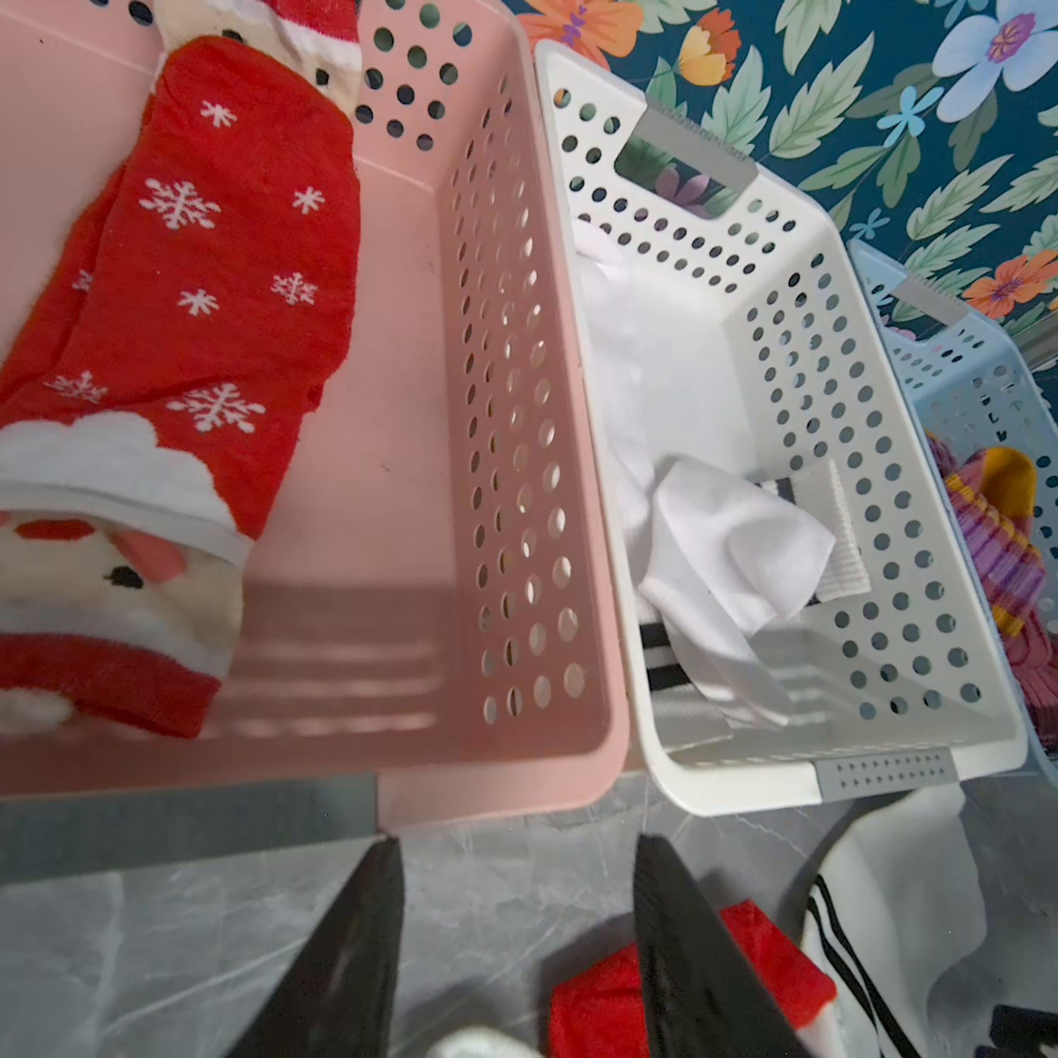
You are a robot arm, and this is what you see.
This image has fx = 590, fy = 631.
> Could you tell me whether the red Santa sock seen at column 67, row 597 would fit into a gap 200 mm wide? Reply YES or NO.
YES
> From end to end, how long is the red Santa sock seen at column 67, row 597? Report lengths in millimeters.
239 mm
> Which is closer: the white basket seen at column 772, row 387, the red Santa sock seen at column 67, row 597?
the red Santa sock
